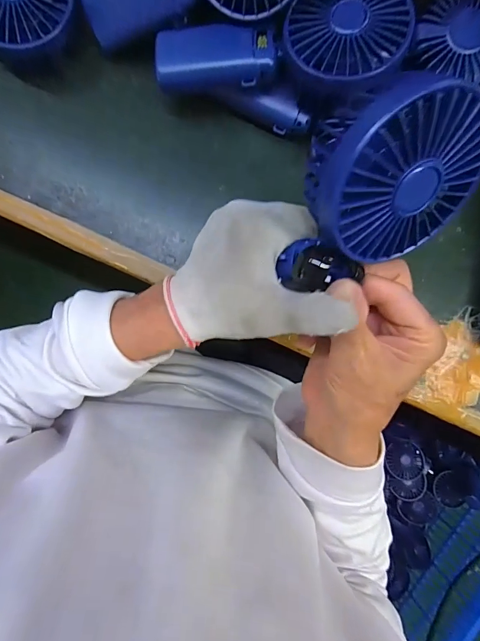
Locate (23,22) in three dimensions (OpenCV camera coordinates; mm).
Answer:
(-164, -224, 270)

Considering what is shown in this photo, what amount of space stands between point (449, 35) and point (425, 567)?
106.5 centimetres

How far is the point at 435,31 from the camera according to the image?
305mm

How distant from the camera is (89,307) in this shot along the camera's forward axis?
10.30 inches

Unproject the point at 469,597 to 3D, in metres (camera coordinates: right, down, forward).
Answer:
(0.477, 0.579, 0.769)

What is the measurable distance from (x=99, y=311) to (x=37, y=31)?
219 mm

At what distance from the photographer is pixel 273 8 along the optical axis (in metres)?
0.261

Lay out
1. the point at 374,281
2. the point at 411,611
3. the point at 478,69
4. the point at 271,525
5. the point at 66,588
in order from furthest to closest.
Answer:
the point at 411,611, the point at 478,69, the point at 271,525, the point at 374,281, the point at 66,588

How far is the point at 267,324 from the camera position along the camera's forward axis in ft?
0.735

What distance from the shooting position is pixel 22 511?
0.192 meters

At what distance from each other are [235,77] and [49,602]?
342 millimetres

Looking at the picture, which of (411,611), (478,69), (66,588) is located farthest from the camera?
(411,611)

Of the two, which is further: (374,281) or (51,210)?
(51,210)

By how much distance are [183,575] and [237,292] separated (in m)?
0.157

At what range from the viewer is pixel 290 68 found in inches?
11.25

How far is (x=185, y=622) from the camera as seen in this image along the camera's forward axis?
0.166m

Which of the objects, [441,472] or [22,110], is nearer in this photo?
[22,110]

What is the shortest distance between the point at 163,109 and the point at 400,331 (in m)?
0.282

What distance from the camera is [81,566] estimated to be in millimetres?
169

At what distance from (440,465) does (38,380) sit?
3.085 ft

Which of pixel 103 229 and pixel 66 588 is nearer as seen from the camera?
pixel 66 588

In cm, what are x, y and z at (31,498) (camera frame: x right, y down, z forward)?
(-12.1, 10.4, 20.3)

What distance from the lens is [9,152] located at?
0.317m
